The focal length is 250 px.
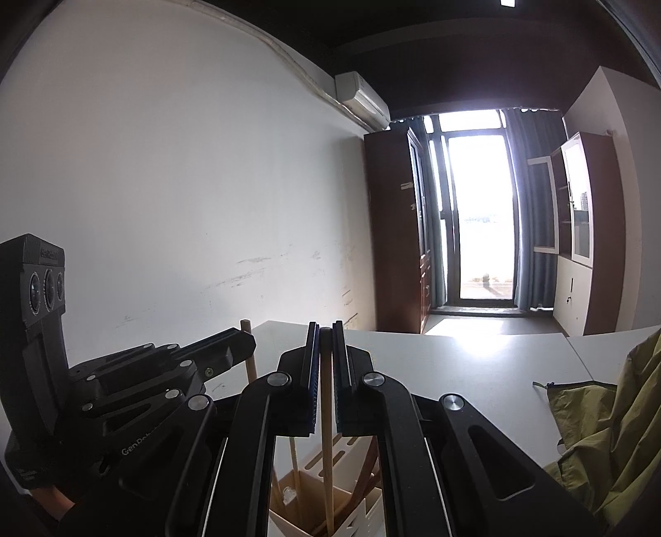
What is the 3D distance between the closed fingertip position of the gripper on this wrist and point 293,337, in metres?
0.803

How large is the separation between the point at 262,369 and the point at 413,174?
1941mm

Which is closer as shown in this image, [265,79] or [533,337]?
[533,337]

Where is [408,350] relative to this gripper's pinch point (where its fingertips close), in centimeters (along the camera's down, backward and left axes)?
(19.6, -58.0, -23.2)

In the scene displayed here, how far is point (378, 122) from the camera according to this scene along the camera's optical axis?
7.265ft

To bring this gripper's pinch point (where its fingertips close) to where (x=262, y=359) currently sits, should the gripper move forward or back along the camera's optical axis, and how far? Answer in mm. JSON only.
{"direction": "forward", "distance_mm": 608}

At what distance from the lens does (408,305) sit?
2262 millimetres

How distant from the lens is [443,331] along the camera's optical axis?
91.14 inches

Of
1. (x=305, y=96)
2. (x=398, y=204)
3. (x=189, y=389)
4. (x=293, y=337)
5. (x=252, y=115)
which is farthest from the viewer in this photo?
(x=398, y=204)

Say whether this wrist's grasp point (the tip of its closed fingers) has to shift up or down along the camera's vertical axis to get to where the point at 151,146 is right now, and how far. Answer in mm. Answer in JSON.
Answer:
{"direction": "up", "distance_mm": 472}

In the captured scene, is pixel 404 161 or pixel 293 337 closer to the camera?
pixel 293 337

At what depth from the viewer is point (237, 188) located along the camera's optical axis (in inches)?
39.48

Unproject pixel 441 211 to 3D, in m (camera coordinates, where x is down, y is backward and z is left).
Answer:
(-0.758, -2.883, -1.385)

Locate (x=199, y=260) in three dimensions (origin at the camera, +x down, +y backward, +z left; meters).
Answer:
(-0.042, -0.857, 0.488)

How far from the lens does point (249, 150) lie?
3.419 ft

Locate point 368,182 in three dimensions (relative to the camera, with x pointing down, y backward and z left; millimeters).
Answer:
(-809, -2184, -347)

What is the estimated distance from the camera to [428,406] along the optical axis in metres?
0.066

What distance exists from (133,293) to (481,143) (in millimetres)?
3480

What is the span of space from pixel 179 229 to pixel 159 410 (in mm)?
877

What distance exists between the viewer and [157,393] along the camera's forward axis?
81 millimetres

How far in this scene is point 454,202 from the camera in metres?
2.807

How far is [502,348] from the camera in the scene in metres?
0.591

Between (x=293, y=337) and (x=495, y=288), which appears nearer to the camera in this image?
(x=293, y=337)

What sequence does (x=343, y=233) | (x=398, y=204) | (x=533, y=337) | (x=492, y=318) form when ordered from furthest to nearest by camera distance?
(x=492, y=318)
(x=398, y=204)
(x=343, y=233)
(x=533, y=337)

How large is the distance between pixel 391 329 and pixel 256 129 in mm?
2061

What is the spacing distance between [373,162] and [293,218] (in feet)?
3.922

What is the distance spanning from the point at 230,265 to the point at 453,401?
1.028 meters
